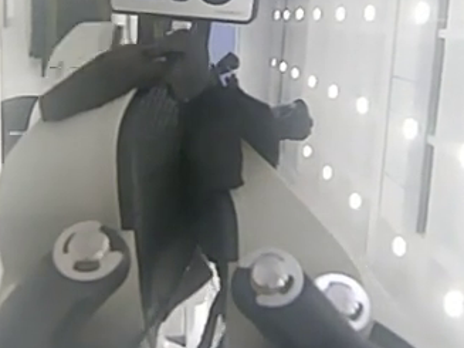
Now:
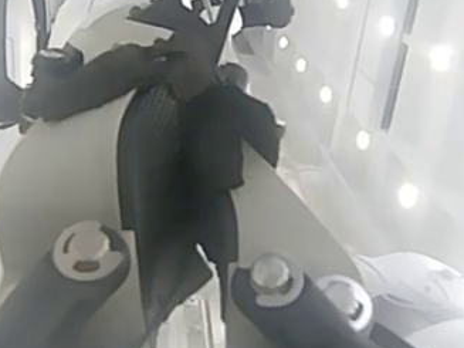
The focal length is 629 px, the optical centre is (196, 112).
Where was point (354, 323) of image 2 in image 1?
on the gripper
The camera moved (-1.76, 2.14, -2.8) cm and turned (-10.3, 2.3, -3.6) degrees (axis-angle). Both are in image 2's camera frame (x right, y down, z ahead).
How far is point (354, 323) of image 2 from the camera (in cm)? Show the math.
Match in image 1: it moves with the camera, so can't triangulate
Estimated depth ≈ 8.7 cm
